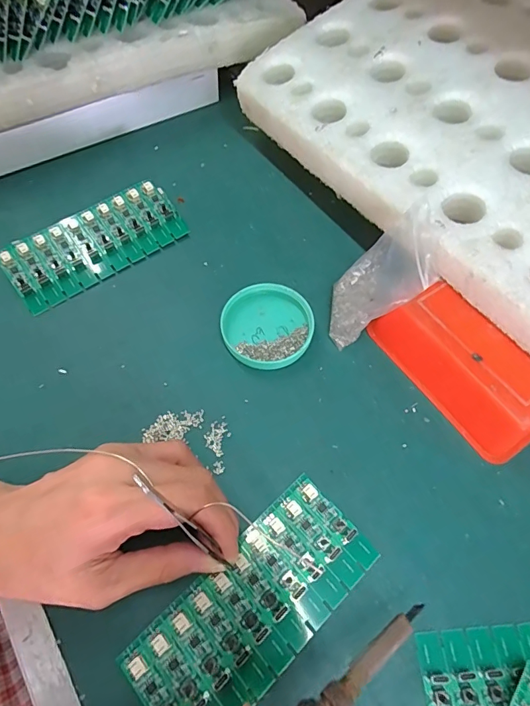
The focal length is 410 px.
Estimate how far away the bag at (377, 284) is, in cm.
28.0
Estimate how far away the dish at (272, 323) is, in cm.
30.8
